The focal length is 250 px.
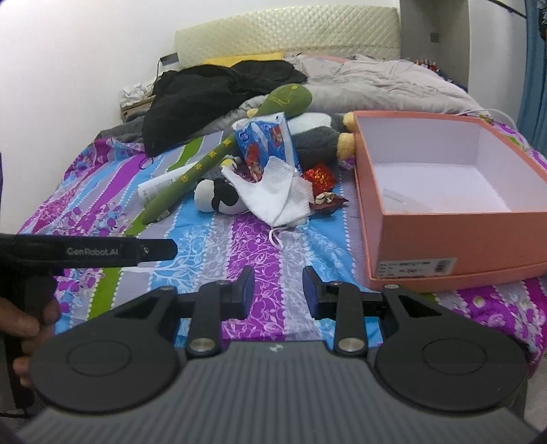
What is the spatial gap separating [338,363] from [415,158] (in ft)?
1.809

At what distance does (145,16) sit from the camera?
1.479 m

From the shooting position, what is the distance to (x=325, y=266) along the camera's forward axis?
12.53 inches

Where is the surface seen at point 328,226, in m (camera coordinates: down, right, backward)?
(0.023, 0.077, -0.381)

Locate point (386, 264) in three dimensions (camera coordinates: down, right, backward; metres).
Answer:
(0.055, 0.111, -0.241)

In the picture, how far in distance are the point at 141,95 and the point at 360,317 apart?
214.6 centimetres

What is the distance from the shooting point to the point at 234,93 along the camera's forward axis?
723 mm

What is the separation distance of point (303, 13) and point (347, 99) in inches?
56.70

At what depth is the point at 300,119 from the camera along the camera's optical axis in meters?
0.494

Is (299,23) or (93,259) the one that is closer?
(93,259)

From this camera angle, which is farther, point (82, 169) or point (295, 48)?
point (295, 48)

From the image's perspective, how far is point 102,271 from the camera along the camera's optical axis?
343 mm

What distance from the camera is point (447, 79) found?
1460 mm

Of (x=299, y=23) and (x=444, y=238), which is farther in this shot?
(x=299, y=23)

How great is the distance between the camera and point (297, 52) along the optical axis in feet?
5.562

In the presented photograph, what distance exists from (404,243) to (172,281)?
298 mm

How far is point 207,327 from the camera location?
0.210 ft

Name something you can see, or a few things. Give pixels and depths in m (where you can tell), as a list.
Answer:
- white tube (157,186): 0.484 m
- small black-and-white plush (215,196): 0.421 m
- long green plush stick (219,154): 0.488 m
- white mask (280,195): 0.410 m
- grey quilt (386,85)
- blue snack packet (265,140): 0.432 m
